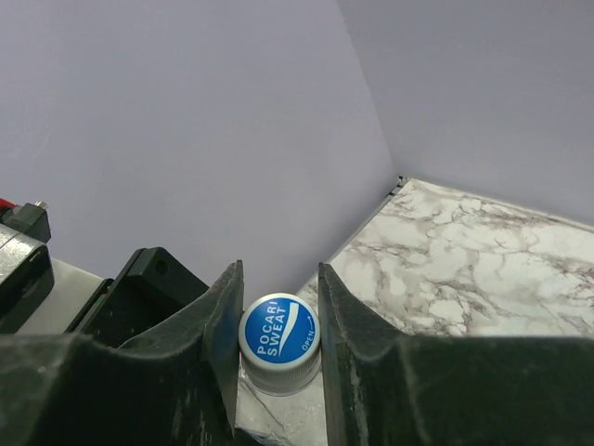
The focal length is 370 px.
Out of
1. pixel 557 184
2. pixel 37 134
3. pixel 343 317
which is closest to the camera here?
pixel 343 317

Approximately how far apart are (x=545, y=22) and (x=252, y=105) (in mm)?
425

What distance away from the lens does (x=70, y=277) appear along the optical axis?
17.6 centimetres

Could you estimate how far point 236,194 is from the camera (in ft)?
2.14

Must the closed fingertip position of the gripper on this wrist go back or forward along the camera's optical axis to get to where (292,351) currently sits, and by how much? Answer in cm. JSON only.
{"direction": "back", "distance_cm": 3.6}

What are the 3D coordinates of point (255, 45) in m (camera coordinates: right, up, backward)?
(-0.072, 0.294, -0.589)

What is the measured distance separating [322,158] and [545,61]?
0.40m

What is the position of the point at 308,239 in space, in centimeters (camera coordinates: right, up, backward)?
(1.9, -3.0, -79.7)

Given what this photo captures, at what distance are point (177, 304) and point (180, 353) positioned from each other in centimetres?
13.5

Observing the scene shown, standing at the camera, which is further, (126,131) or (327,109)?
(327,109)

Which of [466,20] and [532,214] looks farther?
[532,214]

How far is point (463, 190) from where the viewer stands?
0.78 meters

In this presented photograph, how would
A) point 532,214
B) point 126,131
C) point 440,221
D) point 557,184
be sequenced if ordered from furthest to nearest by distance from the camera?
point 440,221 → point 532,214 → point 557,184 → point 126,131

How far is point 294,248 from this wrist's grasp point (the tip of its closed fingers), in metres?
0.63

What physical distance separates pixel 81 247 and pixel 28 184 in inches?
4.32

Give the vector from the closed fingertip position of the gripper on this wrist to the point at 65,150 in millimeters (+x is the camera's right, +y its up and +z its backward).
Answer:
(-304, 118, -327)

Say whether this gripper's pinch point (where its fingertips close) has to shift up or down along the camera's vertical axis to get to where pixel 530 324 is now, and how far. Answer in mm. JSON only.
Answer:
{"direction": "down", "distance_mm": 130}

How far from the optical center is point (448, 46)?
569 mm

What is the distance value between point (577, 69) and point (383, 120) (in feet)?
1.27

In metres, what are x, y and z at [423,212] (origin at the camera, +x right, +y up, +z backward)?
(0.268, 0.029, -0.785)

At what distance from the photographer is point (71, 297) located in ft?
0.57

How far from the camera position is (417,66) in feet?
2.10

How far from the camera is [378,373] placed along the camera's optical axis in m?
0.04

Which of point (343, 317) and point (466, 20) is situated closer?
point (343, 317)

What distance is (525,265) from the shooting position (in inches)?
24.03

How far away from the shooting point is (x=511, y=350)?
33 mm

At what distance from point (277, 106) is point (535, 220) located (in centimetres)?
51.3
